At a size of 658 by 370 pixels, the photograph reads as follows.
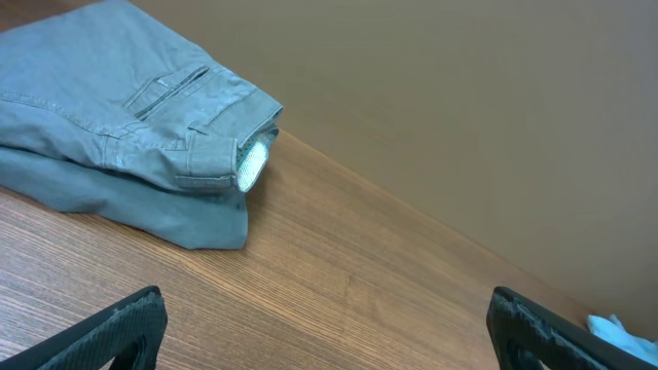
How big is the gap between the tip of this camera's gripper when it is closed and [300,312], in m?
0.229

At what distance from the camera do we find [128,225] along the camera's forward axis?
281 mm

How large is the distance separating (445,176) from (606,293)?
1.468ft

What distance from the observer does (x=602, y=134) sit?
0.535m

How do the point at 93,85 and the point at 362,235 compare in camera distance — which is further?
the point at 362,235

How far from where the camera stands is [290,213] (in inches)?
16.57

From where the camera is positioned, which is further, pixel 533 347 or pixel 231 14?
pixel 231 14

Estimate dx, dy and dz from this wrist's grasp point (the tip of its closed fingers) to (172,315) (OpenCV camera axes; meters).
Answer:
(-0.114, 0.061, 0.148)

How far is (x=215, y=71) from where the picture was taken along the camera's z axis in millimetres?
403

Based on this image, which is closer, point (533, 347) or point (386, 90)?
point (533, 347)

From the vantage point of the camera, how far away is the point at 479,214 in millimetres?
638

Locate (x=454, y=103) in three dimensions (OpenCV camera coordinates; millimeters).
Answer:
(205, -136, 544)

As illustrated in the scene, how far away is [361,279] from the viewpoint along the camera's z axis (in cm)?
39.2

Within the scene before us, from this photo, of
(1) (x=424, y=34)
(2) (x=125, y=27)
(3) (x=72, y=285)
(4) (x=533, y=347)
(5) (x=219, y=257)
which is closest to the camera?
(4) (x=533, y=347)

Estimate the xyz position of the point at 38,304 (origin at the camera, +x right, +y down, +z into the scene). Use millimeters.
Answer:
(-181, 74, 205)

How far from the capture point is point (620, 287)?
2.219ft

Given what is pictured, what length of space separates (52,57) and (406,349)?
436mm

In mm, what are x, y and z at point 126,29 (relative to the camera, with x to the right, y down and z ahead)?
(-231, -179, 377)

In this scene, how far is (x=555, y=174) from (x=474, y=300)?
0.906 ft

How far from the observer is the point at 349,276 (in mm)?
384

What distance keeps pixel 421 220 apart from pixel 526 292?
0.788 ft

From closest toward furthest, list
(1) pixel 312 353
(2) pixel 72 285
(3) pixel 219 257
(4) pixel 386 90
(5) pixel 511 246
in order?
(2) pixel 72 285, (1) pixel 312 353, (3) pixel 219 257, (4) pixel 386 90, (5) pixel 511 246

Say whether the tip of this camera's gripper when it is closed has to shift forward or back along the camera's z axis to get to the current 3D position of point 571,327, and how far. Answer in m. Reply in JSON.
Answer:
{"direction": "back", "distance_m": 0.027}

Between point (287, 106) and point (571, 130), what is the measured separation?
473mm

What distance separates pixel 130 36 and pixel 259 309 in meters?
0.331

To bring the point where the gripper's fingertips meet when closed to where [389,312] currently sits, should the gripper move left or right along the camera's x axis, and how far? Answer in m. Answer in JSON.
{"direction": "right", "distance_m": 0.068}

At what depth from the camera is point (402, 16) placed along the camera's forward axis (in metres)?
0.492
